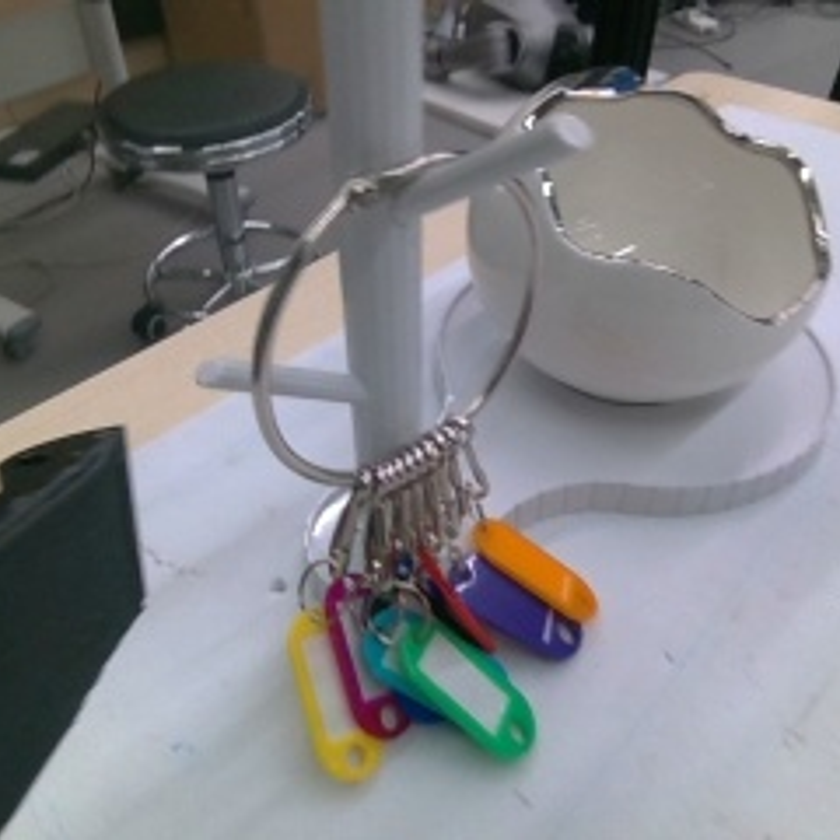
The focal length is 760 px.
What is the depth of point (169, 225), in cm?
173.3
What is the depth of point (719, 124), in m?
0.315
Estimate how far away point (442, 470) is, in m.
0.216
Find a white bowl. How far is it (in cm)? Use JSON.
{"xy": [670, 201], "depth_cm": 32.8}
